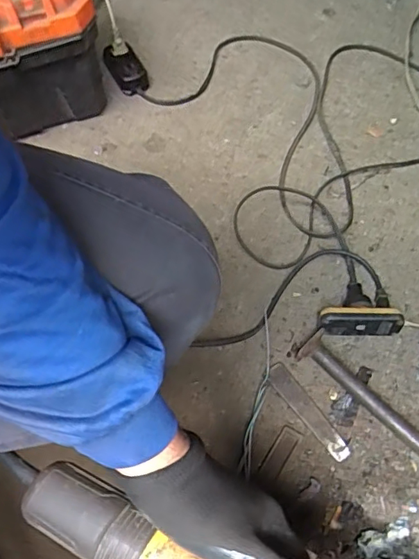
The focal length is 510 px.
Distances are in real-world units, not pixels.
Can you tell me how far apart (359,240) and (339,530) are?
1.375 feet

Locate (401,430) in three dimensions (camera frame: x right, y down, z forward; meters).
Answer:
(0.237, 0.185, 0.593)

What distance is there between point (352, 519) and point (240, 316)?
0.30 metres

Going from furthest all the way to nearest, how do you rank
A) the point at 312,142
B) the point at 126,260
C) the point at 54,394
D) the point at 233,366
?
the point at 312,142
the point at 233,366
the point at 126,260
the point at 54,394

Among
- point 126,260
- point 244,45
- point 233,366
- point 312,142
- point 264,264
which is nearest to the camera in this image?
point 126,260

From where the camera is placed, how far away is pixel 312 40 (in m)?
1.00

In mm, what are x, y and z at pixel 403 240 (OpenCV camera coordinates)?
(296, -59, 772)

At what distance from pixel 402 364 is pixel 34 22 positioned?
0.66 m

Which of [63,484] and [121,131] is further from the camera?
[121,131]

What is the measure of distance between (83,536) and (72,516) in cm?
1.7

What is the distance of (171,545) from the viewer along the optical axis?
347 millimetres

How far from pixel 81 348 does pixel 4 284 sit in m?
0.06

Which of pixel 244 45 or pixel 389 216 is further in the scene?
pixel 244 45

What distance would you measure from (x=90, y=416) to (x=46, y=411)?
0.03 m

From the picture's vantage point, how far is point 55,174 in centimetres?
37.3

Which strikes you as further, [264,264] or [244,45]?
[244,45]

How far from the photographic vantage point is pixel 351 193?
819mm

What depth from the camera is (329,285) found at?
2.403ft

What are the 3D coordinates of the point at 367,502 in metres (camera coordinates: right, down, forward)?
(0.189, 0.267, 0.568)

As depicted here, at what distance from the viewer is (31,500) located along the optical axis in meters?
0.38

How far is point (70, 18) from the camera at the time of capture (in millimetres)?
747

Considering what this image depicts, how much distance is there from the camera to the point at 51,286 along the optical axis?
28.4cm

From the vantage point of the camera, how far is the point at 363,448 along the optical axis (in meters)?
0.60
